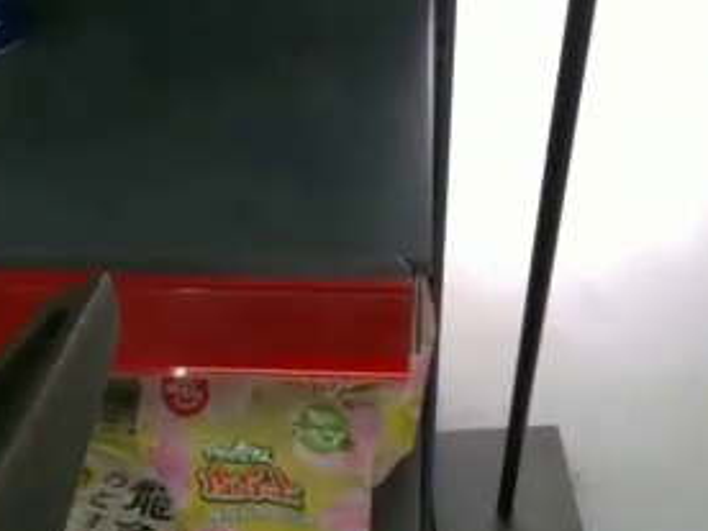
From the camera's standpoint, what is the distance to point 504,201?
175.4cm

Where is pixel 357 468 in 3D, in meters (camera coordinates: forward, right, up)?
(0.524, 0.003, -0.128)

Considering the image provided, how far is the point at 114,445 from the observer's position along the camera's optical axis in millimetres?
695

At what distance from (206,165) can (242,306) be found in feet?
0.236

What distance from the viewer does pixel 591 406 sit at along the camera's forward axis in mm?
1404

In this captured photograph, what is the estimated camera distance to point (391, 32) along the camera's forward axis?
419 millimetres

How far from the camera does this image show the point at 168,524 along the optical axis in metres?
0.653

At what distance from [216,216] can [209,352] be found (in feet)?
0.164

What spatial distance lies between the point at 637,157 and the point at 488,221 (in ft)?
1.303

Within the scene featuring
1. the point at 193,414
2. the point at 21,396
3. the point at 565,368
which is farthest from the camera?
the point at 565,368

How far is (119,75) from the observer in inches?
15.67

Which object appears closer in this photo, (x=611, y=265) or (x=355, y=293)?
(x=355, y=293)

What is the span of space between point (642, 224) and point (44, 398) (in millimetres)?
1728

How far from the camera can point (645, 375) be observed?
144.3 centimetres

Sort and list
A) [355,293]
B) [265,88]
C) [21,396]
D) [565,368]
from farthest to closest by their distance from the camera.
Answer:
1. [565,368]
2. [265,88]
3. [355,293]
4. [21,396]

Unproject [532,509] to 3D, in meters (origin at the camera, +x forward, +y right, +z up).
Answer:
(1.189, 0.258, -0.352)

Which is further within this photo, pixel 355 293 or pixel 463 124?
pixel 463 124

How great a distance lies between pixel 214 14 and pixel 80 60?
7.3cm

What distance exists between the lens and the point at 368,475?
1.721 ft

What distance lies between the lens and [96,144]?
13.97 inches

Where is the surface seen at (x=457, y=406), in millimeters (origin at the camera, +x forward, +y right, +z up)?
(1411, 177, -240)

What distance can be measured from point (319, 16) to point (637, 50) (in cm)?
188.9

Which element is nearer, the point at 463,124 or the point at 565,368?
the point at 565,368
